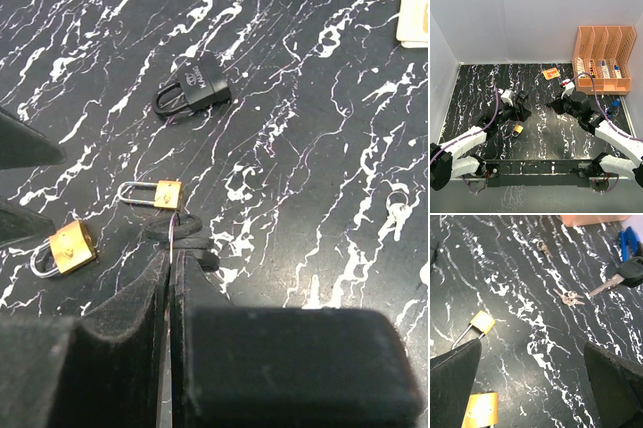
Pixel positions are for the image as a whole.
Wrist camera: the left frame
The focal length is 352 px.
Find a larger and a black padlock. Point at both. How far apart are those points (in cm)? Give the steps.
Larger: pixel (70, 247), depth ≈ 36.9 cm
Black padlock: pixel (195, 85), depth ≈ 38.2 cm
Gap across the image ≈ 22.0 cm
Depth gap = 38.2 − 36.9 = 1.3 cm
Straight-line distance = √(gap across the image² + depth gap²) = √(22.0² + 1.3²) = 22.0 cm
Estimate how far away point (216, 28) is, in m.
0.433
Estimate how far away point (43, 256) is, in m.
0.394
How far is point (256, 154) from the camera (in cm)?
36.8
